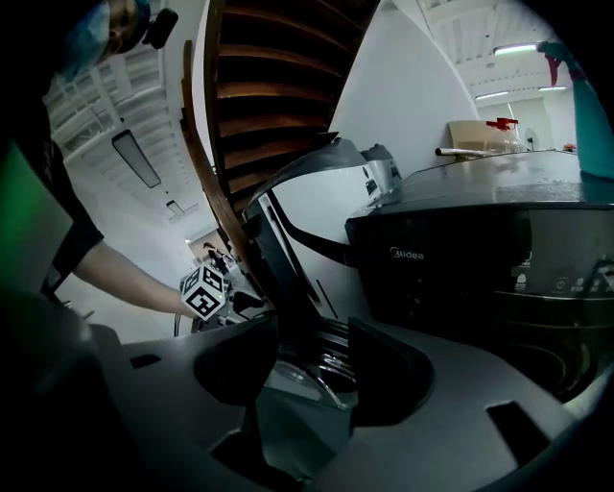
1. Of the two, the point at (288, 157) and the point at (259, 146), which one is farther back? Tell me briefly.
The point at (288, 157) is further.
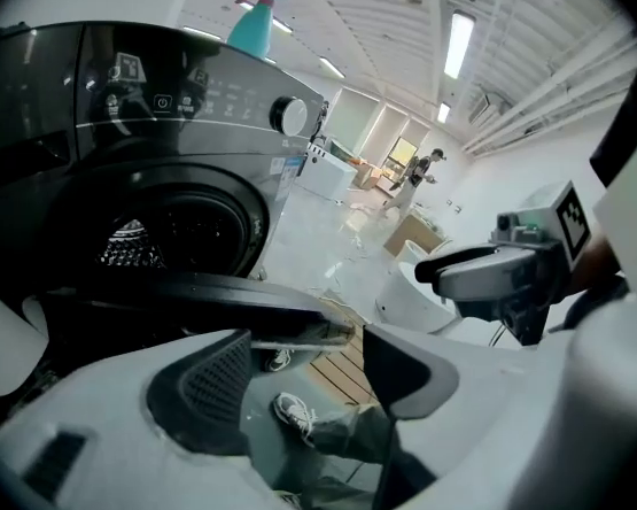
2. Of the two, the point at (362, 318) and the point at (393, 167), which one is farther back? Tell me briefly.
The point at (393, 167) is further.
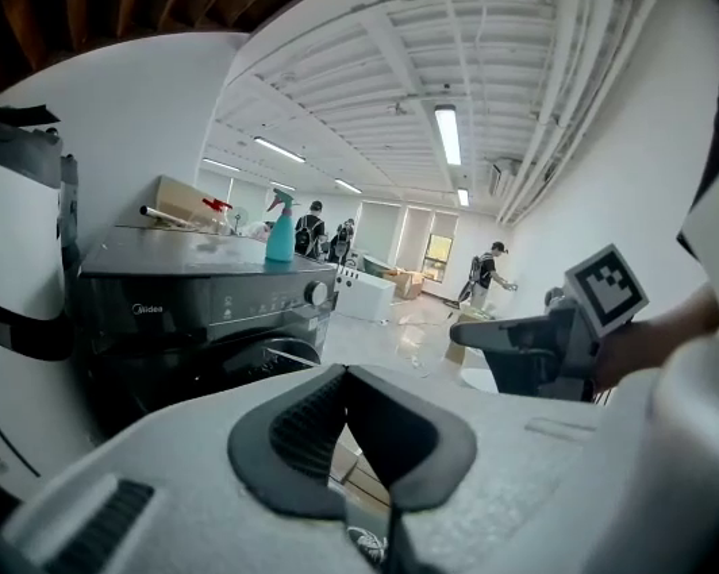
3. Of the two, the point at (531, 215) and the point at (307, 119), which one is farther back? Tell me briefly.
The point at (531, 215) is further.
